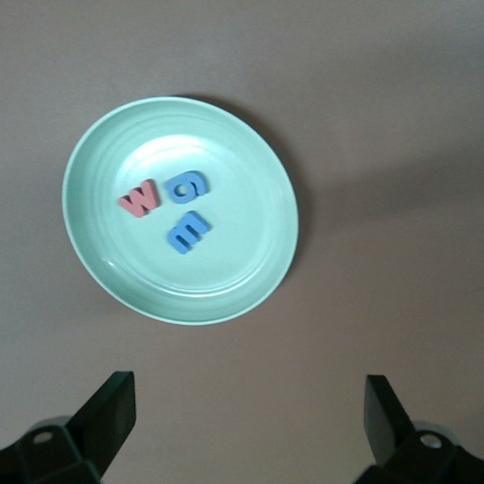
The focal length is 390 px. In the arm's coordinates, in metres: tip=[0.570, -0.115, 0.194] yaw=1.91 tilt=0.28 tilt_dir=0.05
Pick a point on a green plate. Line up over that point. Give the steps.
Green plate: at (277, 217)
Where the gripper would land: (280, 244)
Error right in the picture ~ -0.001 m
Error up in the picture ~ 0.023 m
Picture right, in the arm's axes = (cos(yaw), sin(yaw)) = (cos(1.91), sin(1.91)) = (-0.333, 0.943)
Picture up, in the arm's axes = (-sin(yaw), cos(yaw)) = (-0.943, -0.333)
Move = error right * picture right + error up * picture up = -0.001 * (-0.333, 0.943) + 0.023 * (-0.943, -0.333) = (-0.021, -0.009) m
Target = tip + move = (0.570, -0.115) + (-0.021, -0.009) = (0.549, -0.124) m
Distance to move = sqrt((-0.021)**2 + (-0.009)**2) = 0.023 m
Lined up already (within 0.02 m)? 0.023 >= 0.02, so no
